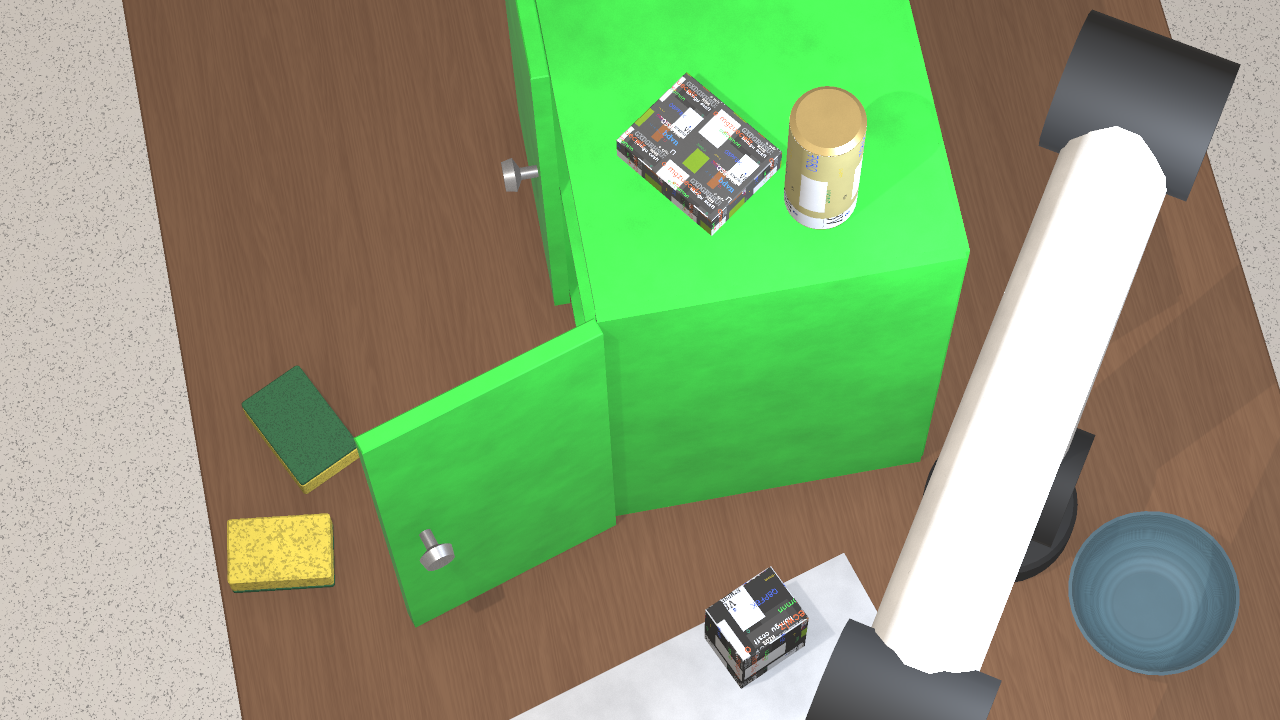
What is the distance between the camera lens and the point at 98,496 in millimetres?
3303

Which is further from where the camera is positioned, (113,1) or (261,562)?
(113,1)

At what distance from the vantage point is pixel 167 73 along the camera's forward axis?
8.886 ft

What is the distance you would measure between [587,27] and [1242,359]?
2.372 feet

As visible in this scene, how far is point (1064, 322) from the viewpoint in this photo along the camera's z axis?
6.443 feet

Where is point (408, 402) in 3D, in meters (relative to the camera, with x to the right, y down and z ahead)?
(-0.201, 0.037, 2.591)

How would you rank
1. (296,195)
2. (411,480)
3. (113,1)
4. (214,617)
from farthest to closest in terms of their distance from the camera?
1. (113,1)
2. (214,617)
3. (296,195)
4. (411,480)

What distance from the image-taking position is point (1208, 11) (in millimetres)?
3499

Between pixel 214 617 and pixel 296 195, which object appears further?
pixel 214 617

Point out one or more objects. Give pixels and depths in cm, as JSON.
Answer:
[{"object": "sponge", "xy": [280, 553], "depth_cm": 251.1}, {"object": "bowl", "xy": [1154, 593], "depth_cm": 251.7}]

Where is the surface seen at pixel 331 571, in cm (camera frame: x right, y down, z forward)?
(-26.0, 17.8, 250.9)

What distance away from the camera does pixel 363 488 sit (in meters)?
2.564

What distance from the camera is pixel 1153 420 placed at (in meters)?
2.576

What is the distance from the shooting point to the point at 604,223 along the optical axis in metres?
2.159

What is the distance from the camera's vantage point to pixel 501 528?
2.399 metres

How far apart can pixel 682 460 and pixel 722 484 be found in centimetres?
8.8

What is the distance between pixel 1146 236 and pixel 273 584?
0.870 meters

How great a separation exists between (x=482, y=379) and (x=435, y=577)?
1.155 ft
